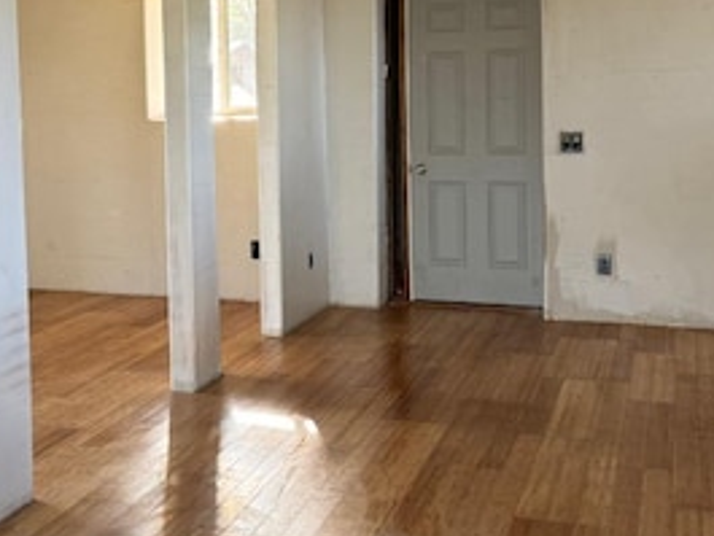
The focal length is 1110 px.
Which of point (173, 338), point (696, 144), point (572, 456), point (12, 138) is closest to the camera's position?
point (12, 138)

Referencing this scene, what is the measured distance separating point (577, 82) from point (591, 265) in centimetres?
108

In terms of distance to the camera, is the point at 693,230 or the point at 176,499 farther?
the point at 693,230

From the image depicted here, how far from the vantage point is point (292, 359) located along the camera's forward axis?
238 inches

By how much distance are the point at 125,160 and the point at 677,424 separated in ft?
13.7

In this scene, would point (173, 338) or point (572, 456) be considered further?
point (173, 338)

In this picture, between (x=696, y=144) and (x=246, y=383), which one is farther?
(x=696, y=144)

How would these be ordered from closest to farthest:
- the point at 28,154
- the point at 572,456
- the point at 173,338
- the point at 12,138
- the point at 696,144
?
the point at 12,138
the point at 572,456
the point at 173,338
the point at 696,144
the point at 28,154

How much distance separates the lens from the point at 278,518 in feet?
12.8

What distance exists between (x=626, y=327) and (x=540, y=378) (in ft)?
4.13

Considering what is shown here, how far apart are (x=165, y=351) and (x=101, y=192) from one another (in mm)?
1988

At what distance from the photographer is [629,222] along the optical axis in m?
6.74

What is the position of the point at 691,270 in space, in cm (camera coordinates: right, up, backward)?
(185, 1, -669)

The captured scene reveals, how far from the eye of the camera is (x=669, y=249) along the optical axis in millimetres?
6700

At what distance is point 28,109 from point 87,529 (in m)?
4.75

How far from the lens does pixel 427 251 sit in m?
7.47

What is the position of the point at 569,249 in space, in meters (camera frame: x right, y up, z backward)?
(1.23, 0.13, -6.86)

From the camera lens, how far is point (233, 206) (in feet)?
24.8

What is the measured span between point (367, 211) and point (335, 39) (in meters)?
1.13

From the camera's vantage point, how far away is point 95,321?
6934 millimetres

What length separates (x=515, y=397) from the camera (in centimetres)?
538

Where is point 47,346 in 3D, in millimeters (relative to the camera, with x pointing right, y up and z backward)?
(-1790, -460, -6293)

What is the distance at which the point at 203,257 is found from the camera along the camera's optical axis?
17.7ft
